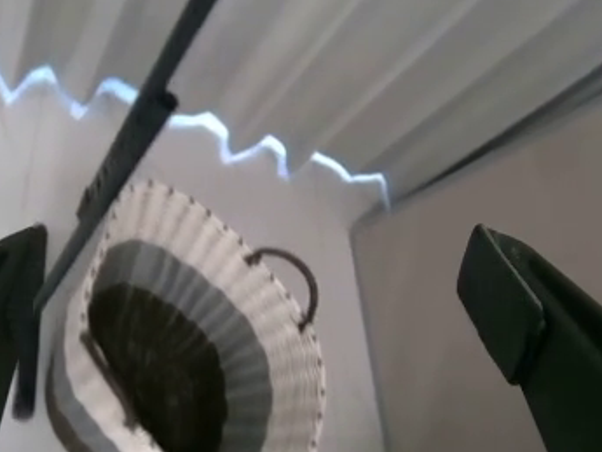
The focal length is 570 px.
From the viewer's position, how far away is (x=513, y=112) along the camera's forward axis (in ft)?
5.177

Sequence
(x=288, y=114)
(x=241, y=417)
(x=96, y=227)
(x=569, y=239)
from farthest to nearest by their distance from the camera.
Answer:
(x=288, y=114)
(x=569, y=239)
(x=241, y=417)
(x=96, y=227)

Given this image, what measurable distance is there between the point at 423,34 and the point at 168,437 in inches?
40.05

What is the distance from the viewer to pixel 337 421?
1.423 m

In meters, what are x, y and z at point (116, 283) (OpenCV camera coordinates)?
(-0.360, 0.111, 1.067)

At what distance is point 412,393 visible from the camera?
4.743ft

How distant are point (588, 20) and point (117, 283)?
45.79 inches

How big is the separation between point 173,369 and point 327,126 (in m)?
0.782

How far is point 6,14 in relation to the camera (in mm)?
1165

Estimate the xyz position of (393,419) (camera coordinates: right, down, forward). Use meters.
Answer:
(0.233, 0.493, 1.465)

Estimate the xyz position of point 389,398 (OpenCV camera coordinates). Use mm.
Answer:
(227, 446, 1491)

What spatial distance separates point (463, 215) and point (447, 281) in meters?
0.168

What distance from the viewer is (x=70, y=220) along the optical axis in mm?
1233

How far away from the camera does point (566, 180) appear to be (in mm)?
1299

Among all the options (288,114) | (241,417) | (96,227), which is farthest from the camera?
(288,114)

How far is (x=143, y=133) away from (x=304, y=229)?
1.083 m

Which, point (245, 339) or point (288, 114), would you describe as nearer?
point (245, 339)

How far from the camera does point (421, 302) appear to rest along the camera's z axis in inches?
58.97

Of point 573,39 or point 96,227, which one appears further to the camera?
point 573,39

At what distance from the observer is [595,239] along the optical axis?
1.219 m

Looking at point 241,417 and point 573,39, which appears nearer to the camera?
point 241,417

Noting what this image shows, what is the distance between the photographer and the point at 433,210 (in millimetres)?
1545

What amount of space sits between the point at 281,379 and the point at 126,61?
2.825 ft
